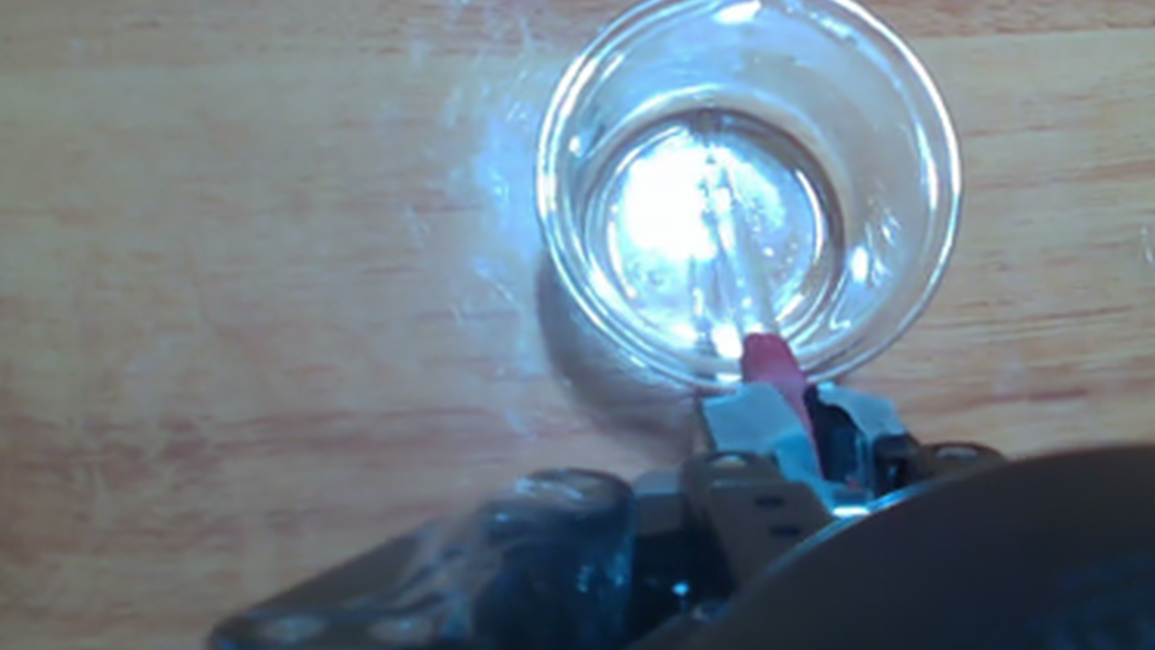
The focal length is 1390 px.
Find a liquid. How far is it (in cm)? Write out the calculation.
Pixel: (713, 204)
Endpoints: (604, 285), (822, 169)
Size in the image = sqrt((822 - 604)^2 + (285 - 169)^2) = 247 px
True size: about 5.7 cm
Distance = focal length * true size / size in the image = 1390 * 5.7 / 247 = 32.1 cm
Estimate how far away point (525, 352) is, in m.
0.318
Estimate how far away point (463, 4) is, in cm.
33.4
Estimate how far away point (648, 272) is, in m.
0.319
